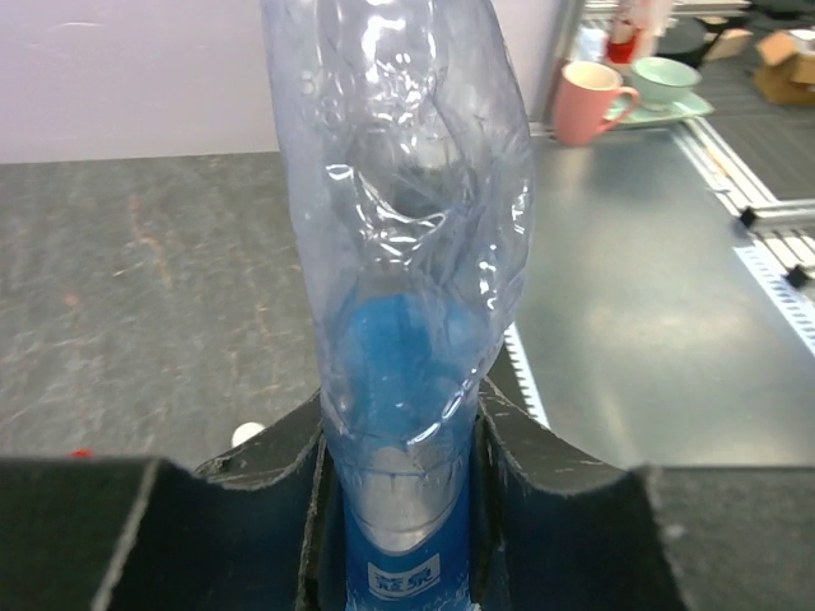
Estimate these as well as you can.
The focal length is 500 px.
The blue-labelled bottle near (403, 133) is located 0.09 m from the end effector's fingertips.
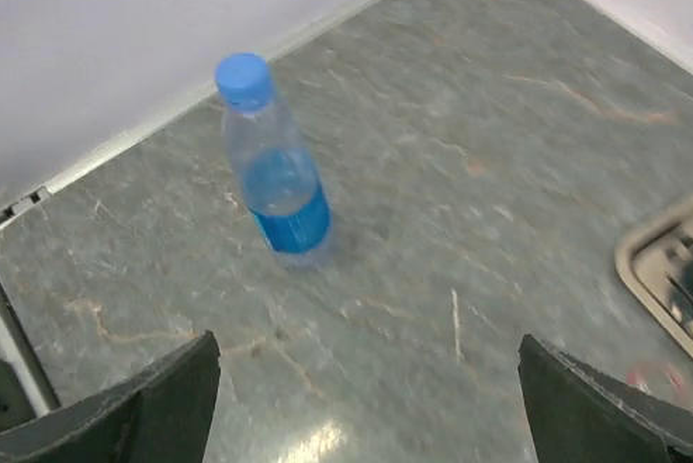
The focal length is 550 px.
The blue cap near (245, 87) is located 0.23 m from the end effector's fingertips.
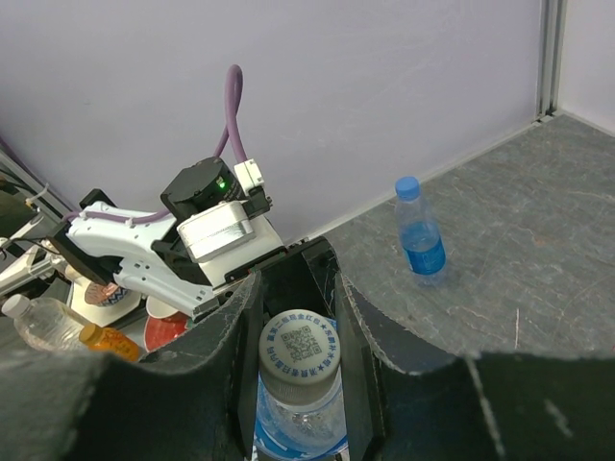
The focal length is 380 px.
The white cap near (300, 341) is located 0.04 m from the end effector's fingertips.
